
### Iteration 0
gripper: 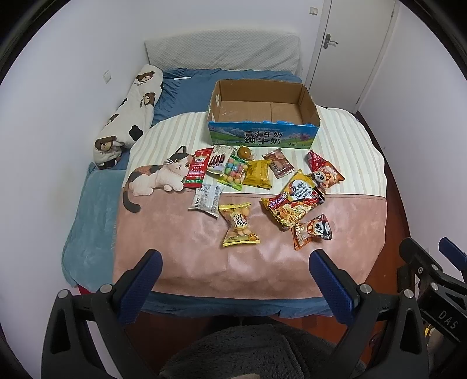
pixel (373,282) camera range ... 83.0 cm

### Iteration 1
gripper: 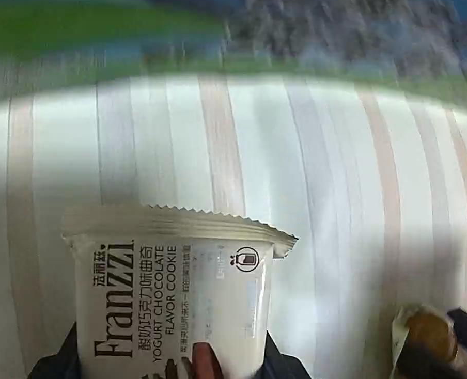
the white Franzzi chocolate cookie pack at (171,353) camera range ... 7.8 cm
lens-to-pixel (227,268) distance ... 8.6 cm

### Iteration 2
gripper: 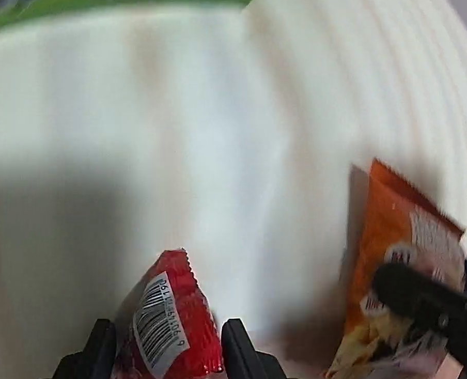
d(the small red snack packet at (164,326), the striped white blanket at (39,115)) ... 9.8 cm
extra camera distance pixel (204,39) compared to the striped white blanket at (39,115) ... 3.9 cm
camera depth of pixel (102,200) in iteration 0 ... 70.2 cm
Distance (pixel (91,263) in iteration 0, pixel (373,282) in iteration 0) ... 161.2 cm

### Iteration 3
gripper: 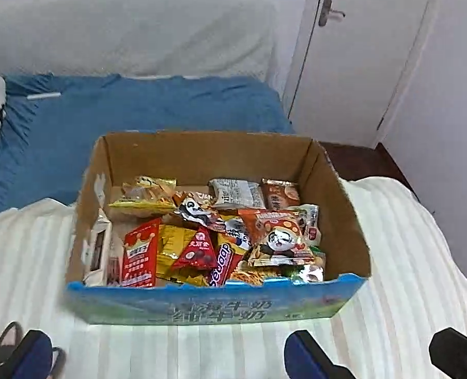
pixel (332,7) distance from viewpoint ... 154.3 cm
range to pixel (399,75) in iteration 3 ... 192.3 cm
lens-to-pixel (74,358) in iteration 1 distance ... 7.2 cm
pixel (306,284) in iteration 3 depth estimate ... 30.7 cm
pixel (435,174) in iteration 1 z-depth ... 18.6 cm
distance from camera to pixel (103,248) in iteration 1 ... 8.0 cm
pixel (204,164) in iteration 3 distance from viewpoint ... 50.0 cm
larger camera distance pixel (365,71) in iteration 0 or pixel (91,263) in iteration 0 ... Pixel (365,71) in iteration 0
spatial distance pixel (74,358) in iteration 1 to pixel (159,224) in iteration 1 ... 4.7 cm
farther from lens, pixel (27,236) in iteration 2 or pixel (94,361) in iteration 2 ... Pixel (27,236) in iteration 2
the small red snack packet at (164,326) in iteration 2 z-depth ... 9.4 cm
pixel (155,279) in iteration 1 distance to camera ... 8.2 cm
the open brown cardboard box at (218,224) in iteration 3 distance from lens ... 43.0 cm
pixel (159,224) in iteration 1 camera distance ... 8.6 cm
